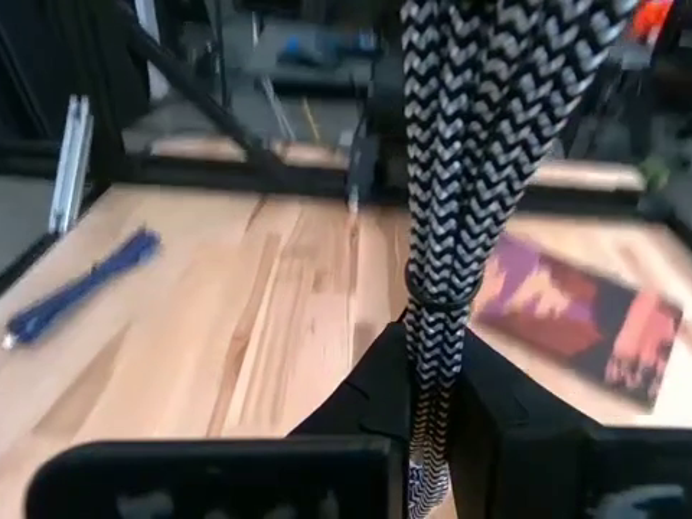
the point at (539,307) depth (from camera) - 441 mm
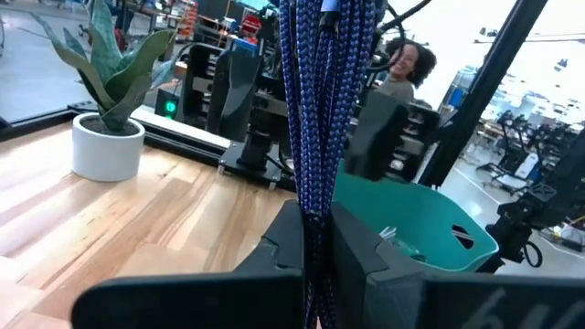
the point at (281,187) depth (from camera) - 612 mm
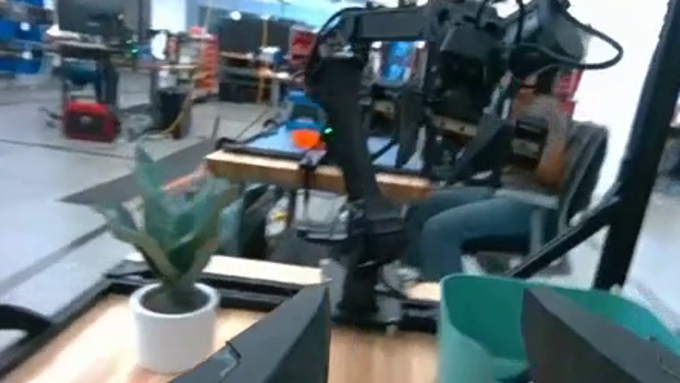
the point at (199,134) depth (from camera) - 5549 mm
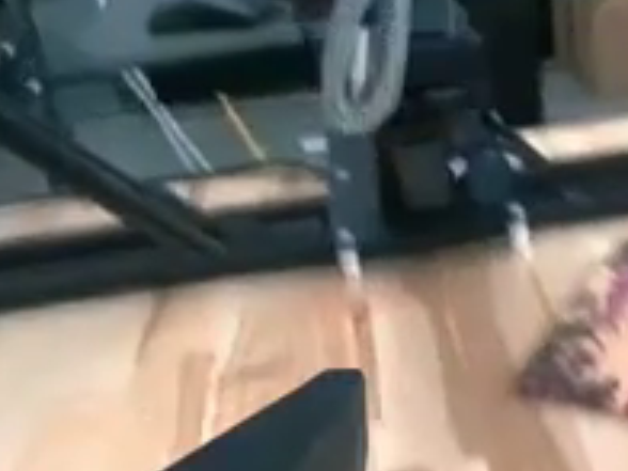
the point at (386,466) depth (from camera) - 470 mm
